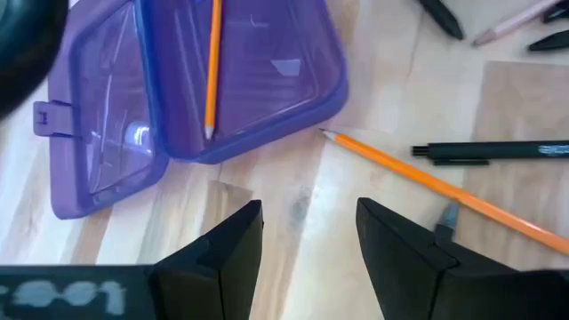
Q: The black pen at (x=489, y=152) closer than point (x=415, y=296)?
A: no
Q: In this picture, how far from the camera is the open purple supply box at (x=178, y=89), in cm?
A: It's roughly 24.0cm from the lens.
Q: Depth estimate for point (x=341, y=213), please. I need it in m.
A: Maybe 0.191m.
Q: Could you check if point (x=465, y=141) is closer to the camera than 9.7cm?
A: no
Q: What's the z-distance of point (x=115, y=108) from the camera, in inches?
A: Somewhere near 11.2in.
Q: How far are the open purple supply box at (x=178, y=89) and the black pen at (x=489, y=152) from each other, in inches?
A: The distance is about 8.9in.
